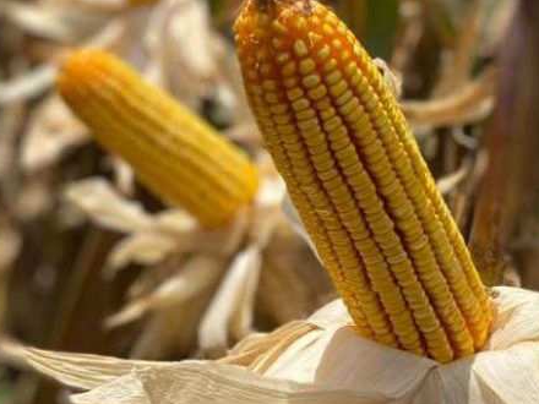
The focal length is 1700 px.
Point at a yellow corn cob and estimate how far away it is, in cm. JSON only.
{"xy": [358, 176], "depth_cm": 67.1}
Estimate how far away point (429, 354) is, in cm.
69.7
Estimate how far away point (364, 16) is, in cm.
98.1
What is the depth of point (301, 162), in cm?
66.9
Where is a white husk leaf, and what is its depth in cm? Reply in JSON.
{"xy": [230, 303], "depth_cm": 88.4}
